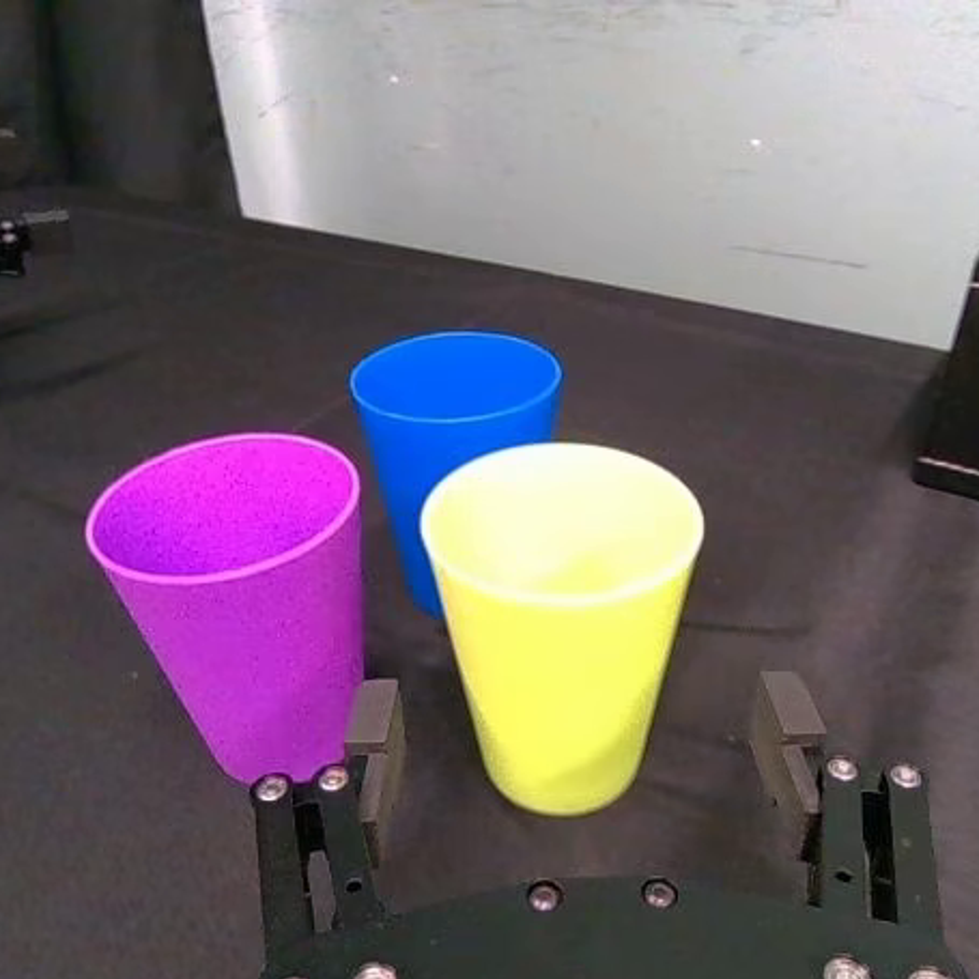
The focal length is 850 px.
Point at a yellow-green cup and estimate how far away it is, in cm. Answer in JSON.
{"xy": [560, 625], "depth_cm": 16.7}
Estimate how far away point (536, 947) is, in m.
0.117
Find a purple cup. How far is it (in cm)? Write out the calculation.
Location: (239, 603)
Opposite edges: (158, 661), (359, 541)
Apparent size = √((359 - 158)² + (661 - 541)²) = 234 px
Actual size ≈ 5.5 cm
Distance from the camera = focal length · actual size / apparent size = 850 · 5.5 / 234 = 20.0 cm
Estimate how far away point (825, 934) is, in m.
0.117
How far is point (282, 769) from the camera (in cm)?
22.5
